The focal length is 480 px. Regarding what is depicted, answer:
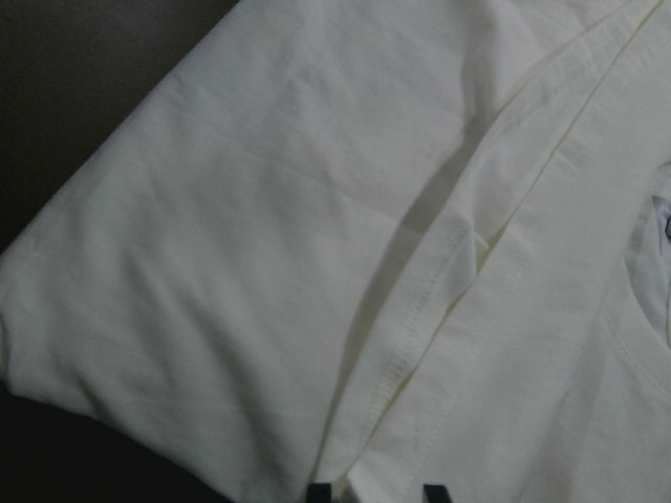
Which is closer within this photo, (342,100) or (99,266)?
(99,266)

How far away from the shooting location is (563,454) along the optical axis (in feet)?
0.687

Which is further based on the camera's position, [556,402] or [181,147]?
[181,147]

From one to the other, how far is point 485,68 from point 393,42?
5.9cm

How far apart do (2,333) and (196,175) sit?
0.104 meters

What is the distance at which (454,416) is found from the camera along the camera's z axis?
0.198m

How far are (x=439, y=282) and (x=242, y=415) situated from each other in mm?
102

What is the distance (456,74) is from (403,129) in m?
0.056

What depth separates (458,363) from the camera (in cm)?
20.8

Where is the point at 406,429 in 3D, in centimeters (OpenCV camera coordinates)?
(2.8, 7.1, 19.2)

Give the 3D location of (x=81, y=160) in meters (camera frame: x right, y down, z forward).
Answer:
(-0.129, -0.045, 0.244)

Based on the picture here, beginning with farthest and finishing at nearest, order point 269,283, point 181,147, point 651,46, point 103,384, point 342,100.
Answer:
point 651,46 → point 342,100 → point 181,147 → point 269,283 → point 103,384

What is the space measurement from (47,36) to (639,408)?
36.4cm

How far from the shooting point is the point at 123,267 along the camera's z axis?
0.683ft

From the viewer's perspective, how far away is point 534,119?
0.920 feet

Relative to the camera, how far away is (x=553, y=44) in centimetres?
31.6

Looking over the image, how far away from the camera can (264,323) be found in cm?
20.8

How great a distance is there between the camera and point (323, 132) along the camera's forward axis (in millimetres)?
262

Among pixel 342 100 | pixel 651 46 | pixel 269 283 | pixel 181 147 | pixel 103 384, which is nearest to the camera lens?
pixel 103 384

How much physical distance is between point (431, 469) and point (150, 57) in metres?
0.258

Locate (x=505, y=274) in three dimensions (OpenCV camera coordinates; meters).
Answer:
(0.080, 0.011, 0.229)

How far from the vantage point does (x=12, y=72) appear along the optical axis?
0.260 meters
